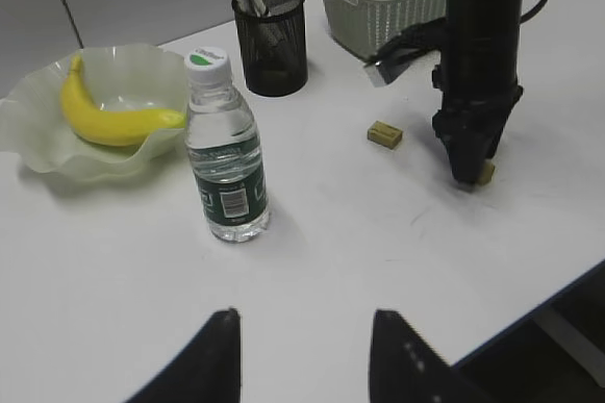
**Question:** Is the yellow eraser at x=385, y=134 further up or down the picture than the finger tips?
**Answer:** up

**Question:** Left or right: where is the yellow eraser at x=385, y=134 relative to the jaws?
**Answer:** right

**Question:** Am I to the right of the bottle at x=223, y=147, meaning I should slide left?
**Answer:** yes

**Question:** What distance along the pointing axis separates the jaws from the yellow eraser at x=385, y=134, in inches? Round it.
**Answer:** about 16 in

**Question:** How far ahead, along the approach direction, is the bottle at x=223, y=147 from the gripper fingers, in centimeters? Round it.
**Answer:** about 26 cm

